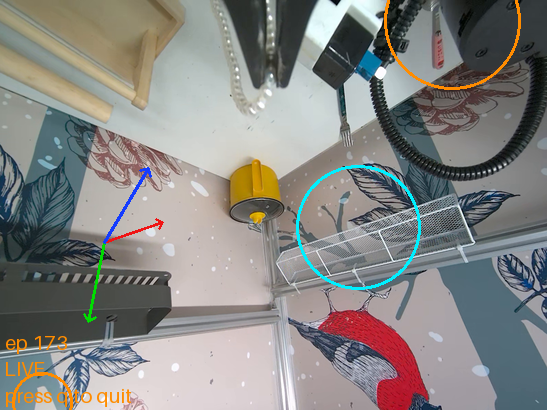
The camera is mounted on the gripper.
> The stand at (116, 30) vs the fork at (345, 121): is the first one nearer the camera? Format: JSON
{"value": true}
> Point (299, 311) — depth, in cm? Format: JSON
{"value_cm": 70.9}
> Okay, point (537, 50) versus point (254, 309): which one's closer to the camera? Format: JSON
{"value": "point (537, 50)"}
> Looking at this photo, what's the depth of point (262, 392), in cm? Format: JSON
{"value_cm": 62.6}
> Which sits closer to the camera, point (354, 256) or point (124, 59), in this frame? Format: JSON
{"value": "point (124, 59)"}
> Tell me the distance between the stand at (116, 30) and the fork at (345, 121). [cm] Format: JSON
{"value_cm": 49.6}
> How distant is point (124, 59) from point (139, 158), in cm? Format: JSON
{"value_cm": 25.4}
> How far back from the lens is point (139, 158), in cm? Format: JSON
{"value_cm": 60.6}
